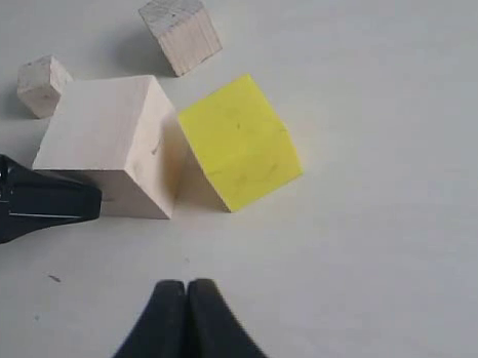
Prompt: If you cut the photo vertically between the bright yellow cube seen at (239, 140) and the large pale wood cube seen at (114, 135), would the large pale wood cube seen at (114, 135) be on the right-hand piece?
Response: no

Prompt: Using column numbers that increase to the right, is the column of the large pale wood cube seen at (114, 135) the bigger number compared with the bright yellow cube seen at (239, 140)?
Response: no

